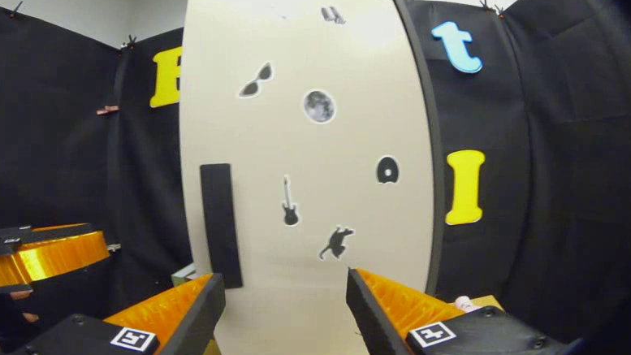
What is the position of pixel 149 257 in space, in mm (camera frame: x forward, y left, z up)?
(963, 738, -435)

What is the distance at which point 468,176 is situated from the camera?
31.72 inches

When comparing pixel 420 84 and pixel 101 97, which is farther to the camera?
pixel 101 97

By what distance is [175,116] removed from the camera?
91.8 centimetres

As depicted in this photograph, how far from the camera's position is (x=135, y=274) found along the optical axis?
93.8cm

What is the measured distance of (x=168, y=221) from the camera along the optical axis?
0.957m

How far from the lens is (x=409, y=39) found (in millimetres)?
355

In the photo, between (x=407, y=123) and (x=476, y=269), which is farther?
(x=476, y=269)

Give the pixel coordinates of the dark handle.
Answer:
(221, 224)

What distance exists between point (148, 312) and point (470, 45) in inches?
45.08

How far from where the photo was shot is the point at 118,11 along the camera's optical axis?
88.6 centimetres

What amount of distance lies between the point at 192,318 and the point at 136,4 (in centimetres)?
182.1

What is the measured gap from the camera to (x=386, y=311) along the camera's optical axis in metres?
0.101

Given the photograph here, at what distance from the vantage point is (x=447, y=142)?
0.803 meters

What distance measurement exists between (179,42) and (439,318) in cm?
127.9

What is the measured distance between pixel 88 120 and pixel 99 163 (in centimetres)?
22.6

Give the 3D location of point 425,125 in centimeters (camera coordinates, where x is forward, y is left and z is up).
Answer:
(36.1, -16.7, 8.4)
